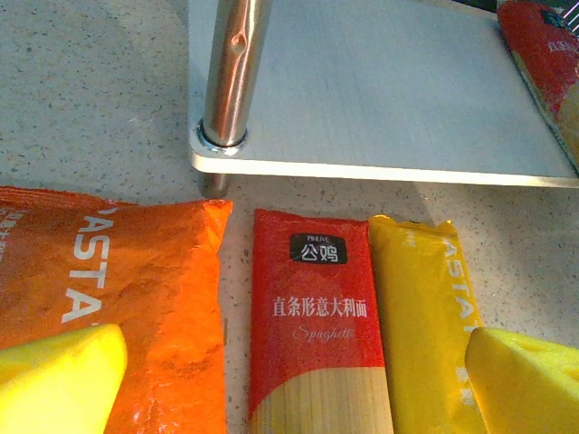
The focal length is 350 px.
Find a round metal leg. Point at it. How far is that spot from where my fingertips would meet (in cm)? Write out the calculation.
Where the fingertips would meet: pixel (294, 345), depth ~ 9.3 cm
Round metal leg: pixel (213, 184), depth ~ 25.0 cm
Forward = object depth - fingertip depth = 25.0 - 9.3 = 15.7 cm
Right of the fingertips ~ -5.5 cm
Down from the fingertips ~ -5.7 cm
Straight-line distance = sqrt(forward**2 + right**2 + down**2) = sqrt(15.7**2 + (-5.5)**2 + (-5.7)**2) = 17.6 cm
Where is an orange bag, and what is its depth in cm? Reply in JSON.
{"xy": [87, 259], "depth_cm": 17.3}
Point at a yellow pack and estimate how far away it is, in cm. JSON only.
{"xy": [427, 303], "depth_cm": 24.1}
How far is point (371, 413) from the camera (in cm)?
20.1
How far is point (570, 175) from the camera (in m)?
0.290
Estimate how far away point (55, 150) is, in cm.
24.4
